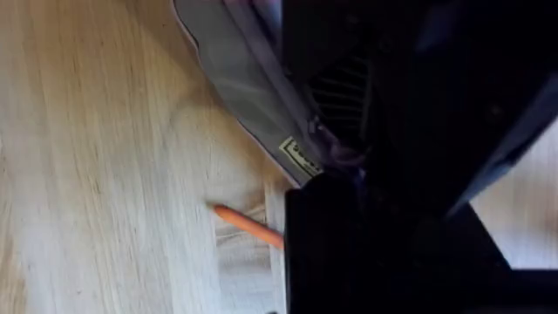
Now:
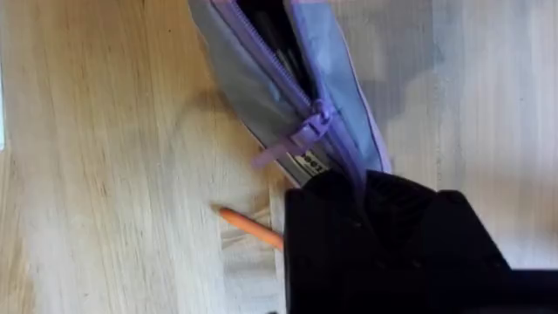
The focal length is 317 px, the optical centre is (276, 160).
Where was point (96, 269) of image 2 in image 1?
[89, 266]
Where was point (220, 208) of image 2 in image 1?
[214, 205]
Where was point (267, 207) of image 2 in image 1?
[262, 203]
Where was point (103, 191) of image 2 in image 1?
[96, 188]
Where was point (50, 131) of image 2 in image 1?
[41, 126]
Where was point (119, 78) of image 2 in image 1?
[112, 72]
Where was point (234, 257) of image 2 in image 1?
[229, 254]
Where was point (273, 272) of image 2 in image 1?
[268, 269]
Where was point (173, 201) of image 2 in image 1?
[167, 198]
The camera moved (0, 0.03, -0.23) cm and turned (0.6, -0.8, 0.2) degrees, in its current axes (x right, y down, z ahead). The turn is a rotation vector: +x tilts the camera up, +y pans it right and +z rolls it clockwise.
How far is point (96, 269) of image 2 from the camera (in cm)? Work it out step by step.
Match in image 1: (89, 266)
Lens distortion: small
With the camera's turn undone = (89, 266) rotated by (-0.6, 0.8, -0.2) degrees = (95, 269)
Shift in x = 95 − 96 = -1 px, too small to triangulate
Depth ≈ 29.2 cm
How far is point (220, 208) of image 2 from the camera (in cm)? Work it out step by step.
Match in image 1: (214, 205)
Lens distortion: small
With the camera's turn undone = (214, 205) rotated by (-0.6, 0.8, -0.2) degrees = (219, 208)
Shift in x = 219 − 220 = -1 px, too small to triangulate
Depth ≈ 27.6 cm
